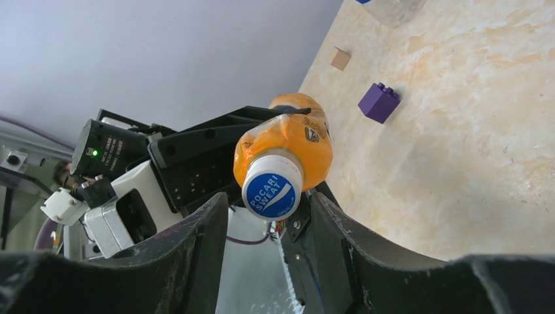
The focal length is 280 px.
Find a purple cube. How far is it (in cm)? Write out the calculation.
Position in the image: (379, 102)
Edges: (368, 117), (390, 87)
Size in pixels = √((390 - 368)² + (117 - 87)²) = 37 px
Physical size ≈ 4.6 cm
Distance from the camera = focal length · physical size / size in pixels = 280 · 4.6 / 37 = 34.8 cm
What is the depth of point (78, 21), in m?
0.602
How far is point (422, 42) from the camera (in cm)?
36.9
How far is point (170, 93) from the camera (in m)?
0.712
